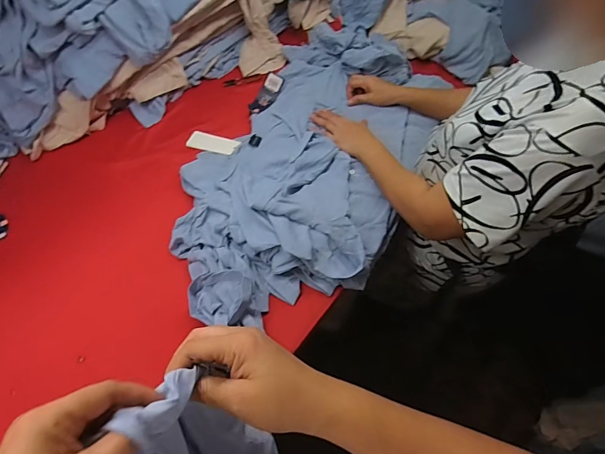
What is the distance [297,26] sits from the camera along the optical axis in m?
1.036

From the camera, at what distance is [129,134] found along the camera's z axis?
862 mm

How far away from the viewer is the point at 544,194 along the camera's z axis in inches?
19.11

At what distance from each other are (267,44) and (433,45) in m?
0.422

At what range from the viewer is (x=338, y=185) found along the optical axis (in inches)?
29.92

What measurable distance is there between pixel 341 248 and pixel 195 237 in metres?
0.266

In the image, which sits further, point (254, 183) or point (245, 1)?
point (245, 1)

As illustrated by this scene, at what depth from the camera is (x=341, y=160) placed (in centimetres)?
78.9

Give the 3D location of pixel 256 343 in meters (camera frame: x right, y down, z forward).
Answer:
(-0.039, 0.098, 0.318)

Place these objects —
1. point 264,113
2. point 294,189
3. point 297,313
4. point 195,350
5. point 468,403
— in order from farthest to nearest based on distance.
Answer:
point 468,403, point 264,113, point 294,189, point 297,313, point 195,350

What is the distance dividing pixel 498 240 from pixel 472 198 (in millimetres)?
66

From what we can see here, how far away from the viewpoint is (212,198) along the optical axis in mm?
723

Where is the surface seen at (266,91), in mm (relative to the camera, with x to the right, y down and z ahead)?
(-91, -329, 920)

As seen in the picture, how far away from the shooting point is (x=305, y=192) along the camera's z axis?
74.3 centimetres

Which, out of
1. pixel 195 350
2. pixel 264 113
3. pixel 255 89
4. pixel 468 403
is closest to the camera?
pixel 195 350

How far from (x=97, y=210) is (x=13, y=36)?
347 mm

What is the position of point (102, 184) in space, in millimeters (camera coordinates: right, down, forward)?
(-442, -94, 800)

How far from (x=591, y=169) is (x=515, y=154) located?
7.4 cm

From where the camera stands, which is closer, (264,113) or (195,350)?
(195,350)

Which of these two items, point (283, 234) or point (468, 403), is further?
point (468, 403)

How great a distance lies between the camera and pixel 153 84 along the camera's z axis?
34.04 inches

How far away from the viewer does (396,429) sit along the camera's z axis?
1.036 feet

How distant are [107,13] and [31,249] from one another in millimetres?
472
